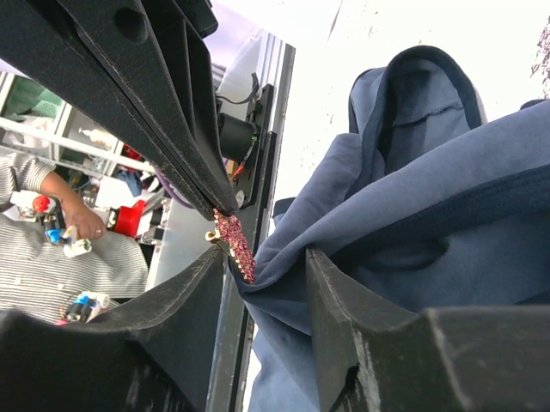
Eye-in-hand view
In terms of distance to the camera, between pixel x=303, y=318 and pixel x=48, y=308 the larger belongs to pixel x=48, y=308.
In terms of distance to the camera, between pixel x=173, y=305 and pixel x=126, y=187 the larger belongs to pixel x=126, y=187.
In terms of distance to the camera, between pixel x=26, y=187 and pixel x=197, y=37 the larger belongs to pixel x=26, y=187.
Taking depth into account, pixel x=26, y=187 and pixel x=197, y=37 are 40.7 in apart.
